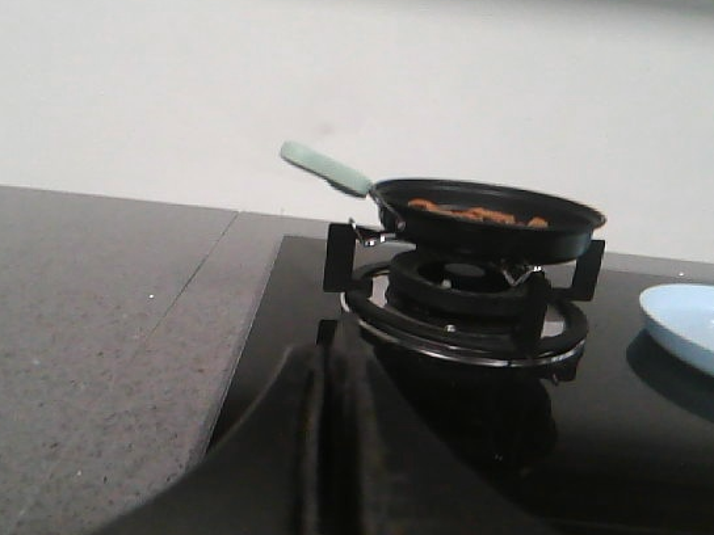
Looking at this photo, what's the depth of the pale green handle located at 323,169?
(a) 0.39 m
(b) 0.55 m
(c) 0.28 m
(d) 0.78 m
(a)
In this picture, how far from the camera is the spot at pixel 442,429?
(a) 0.33 m
(b) 0.15 m
(a)
How far away does the spot at pixel 263,362 sit from the point where this was shot?
(a) 0.89 m
(b) 0.58 m
(c) 0.38 m
(d) 1.37 m
(c)
